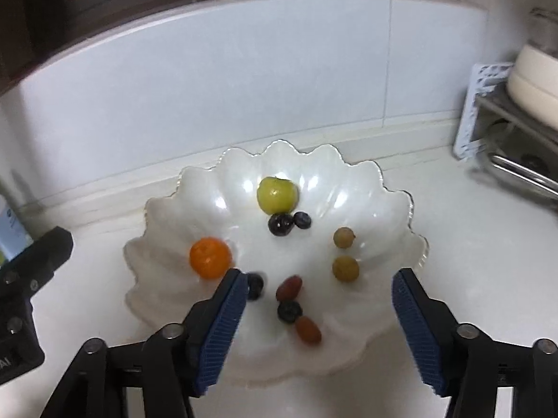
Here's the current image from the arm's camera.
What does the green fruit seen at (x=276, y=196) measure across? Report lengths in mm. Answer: 48 millimetres
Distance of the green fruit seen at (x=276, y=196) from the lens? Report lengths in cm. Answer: 32.4 centimetres
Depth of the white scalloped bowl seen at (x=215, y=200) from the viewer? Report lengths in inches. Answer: 13.3 inches
